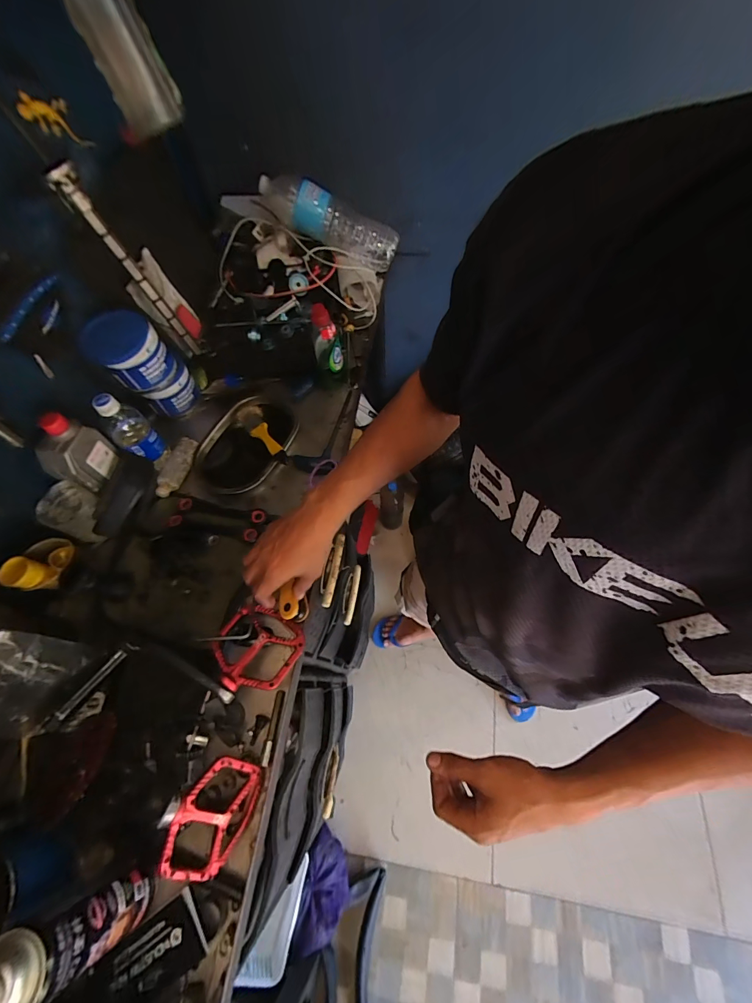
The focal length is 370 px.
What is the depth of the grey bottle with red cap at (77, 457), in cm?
56.7
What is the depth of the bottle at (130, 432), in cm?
61.1
